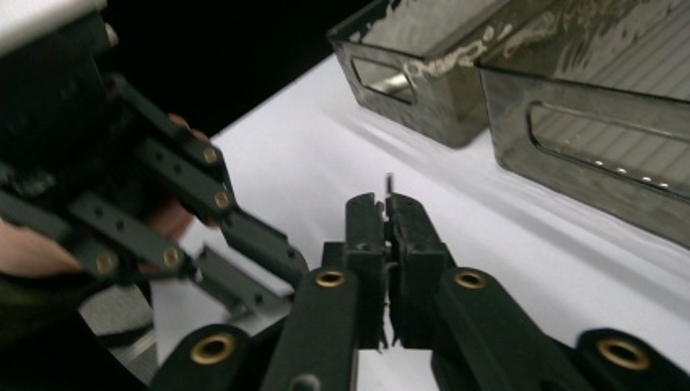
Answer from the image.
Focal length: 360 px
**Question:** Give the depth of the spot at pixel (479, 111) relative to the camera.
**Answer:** 25.1 centimeters

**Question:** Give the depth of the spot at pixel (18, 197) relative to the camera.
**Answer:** 13.0 centimeters

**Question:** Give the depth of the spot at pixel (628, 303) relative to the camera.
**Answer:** 15.3 centimeters

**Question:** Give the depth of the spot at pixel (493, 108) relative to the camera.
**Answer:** 20.0 centimeters

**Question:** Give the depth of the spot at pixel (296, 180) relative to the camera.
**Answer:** 32.7 centimeters

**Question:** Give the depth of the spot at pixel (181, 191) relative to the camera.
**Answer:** 15.1 centimeters

